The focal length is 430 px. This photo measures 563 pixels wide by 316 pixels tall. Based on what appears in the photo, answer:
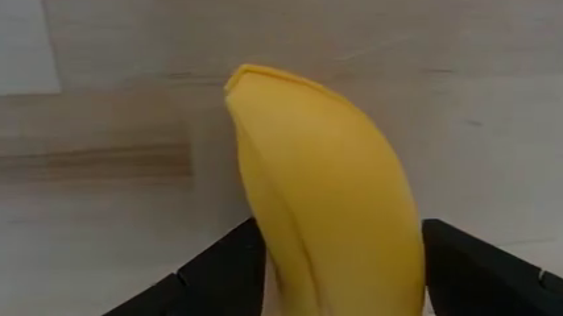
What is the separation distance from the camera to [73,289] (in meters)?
0.11

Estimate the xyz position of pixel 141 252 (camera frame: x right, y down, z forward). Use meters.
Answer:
(-0.036, 0.024, 0.110)

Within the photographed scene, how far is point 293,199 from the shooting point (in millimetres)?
87

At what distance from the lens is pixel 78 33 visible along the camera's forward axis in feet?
0.30

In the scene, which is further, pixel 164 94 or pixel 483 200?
pixel 483 200

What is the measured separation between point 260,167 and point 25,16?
0.06 metres

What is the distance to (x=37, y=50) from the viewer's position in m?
0.09

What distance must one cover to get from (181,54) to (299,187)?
0.129 ft

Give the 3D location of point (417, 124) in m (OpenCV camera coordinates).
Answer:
(0.035, -0.009, 0.107)

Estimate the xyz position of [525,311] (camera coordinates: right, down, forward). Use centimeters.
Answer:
(3.7, 2.3, 6.2)

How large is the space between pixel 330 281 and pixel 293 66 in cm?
4.9

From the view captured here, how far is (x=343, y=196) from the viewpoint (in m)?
0.09

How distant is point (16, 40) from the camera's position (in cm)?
9.0

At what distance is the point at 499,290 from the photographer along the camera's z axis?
0.07 meters

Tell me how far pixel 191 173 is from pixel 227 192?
0.033 feet

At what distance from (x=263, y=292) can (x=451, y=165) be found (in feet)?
0.20

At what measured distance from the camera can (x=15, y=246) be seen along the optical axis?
106 millimetres

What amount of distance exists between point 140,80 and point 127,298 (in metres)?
0.06

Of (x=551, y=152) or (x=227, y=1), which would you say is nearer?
(x=227, y=1)

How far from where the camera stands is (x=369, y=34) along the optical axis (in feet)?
0.32
